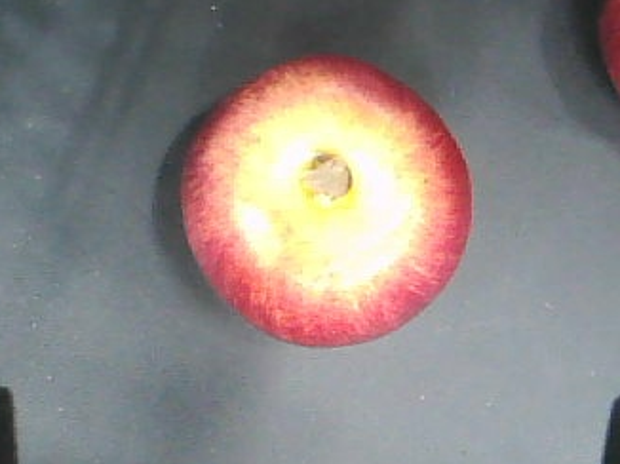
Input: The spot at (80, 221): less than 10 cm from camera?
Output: Nope.
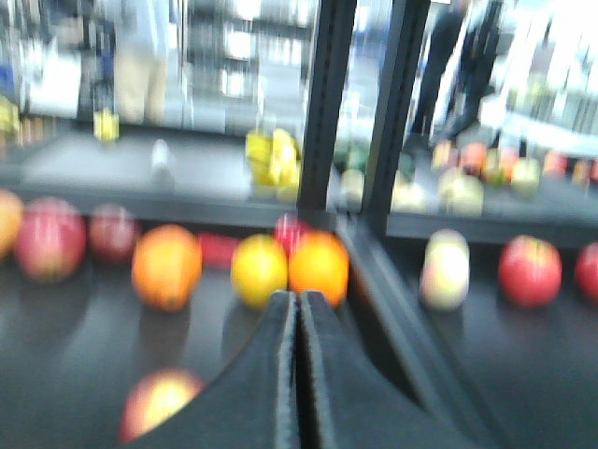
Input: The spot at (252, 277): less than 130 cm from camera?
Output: Yep.
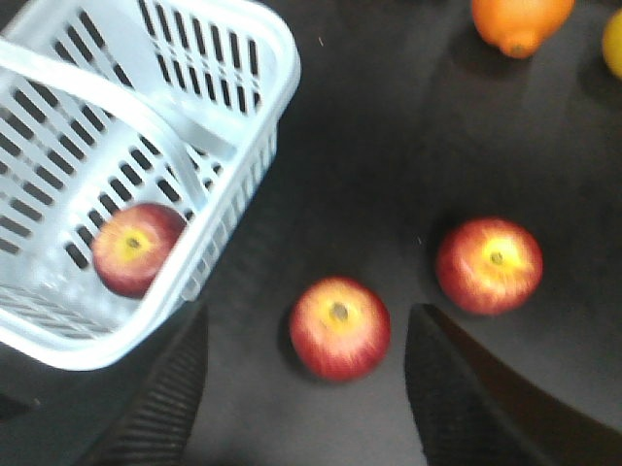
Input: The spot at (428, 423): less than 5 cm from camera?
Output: Nope.
